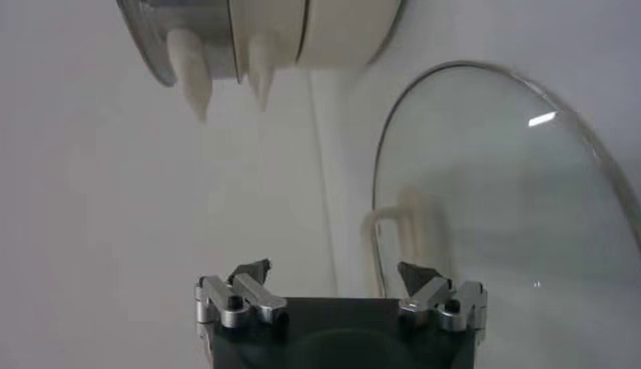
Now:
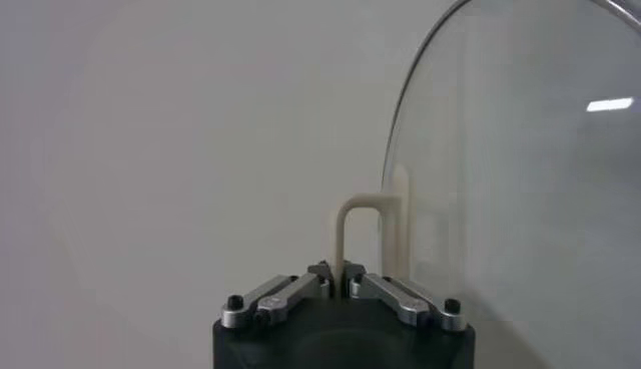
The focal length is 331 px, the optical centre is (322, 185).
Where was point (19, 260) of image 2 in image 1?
out of view
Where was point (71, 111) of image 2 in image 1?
out of view
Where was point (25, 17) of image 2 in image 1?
out of view
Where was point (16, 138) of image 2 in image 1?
out of view
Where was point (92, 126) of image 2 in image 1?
out of view
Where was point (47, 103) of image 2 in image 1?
out of view
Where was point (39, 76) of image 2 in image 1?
out of view
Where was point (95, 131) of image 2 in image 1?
out of view
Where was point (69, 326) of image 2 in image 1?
out of view
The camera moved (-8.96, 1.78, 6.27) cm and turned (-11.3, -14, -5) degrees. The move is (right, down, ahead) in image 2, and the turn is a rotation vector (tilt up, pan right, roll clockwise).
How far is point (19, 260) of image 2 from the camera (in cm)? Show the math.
In image 1: out of view, so can't triangulate
Depth by eye ≈ 57.6 cm
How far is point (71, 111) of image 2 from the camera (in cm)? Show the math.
In image 1: out of view, so can't triangulate
Depth by eye ≈ 56.4 cm
